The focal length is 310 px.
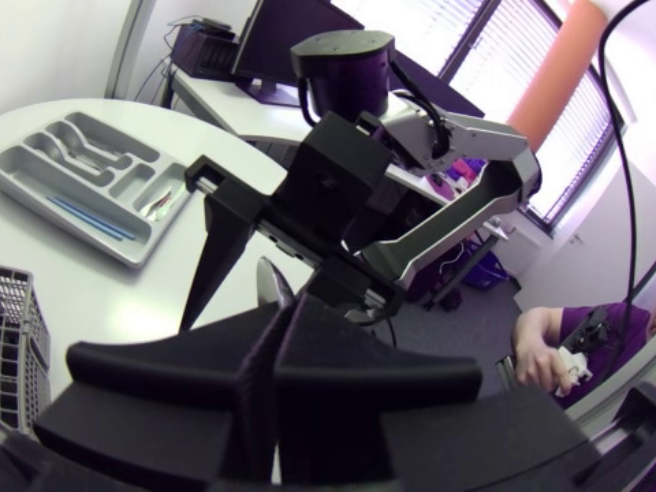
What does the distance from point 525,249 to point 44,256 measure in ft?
12.184

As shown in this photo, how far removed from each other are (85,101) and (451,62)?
2.426 m

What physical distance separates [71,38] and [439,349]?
225.8 cm

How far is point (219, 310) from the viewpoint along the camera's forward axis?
0.425 meters

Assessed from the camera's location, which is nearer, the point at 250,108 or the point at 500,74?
the point at 250,108

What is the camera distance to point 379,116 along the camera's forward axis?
19.9 centimetres

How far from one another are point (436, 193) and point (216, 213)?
147.6 cm

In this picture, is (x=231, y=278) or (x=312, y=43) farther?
(x=231, y=278)

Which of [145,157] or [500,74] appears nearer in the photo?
[145,157]

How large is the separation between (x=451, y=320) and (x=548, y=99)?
1713 millimetres

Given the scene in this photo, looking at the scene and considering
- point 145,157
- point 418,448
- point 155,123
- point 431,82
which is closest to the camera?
point 418,448

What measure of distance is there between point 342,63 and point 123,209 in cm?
41.4

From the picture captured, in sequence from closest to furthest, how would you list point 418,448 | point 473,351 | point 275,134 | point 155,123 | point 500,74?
point 418,448 < point 155,123 < point 275,134 < point 473,351 < point 500,74

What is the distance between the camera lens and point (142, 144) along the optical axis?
20.80 inches

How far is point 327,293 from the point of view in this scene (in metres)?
0.179

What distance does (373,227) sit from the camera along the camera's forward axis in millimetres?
2350

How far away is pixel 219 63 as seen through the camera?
3.642ft

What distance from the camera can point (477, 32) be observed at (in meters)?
1.816

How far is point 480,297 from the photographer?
2.517 m

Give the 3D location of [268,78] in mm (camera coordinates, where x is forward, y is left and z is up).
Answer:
(1143, 241, 698)

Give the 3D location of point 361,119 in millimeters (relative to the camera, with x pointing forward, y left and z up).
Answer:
(154, -19, 67)

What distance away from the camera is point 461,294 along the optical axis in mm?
2368

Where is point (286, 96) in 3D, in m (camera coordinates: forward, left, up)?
(1.427, 0.204, 0.755)
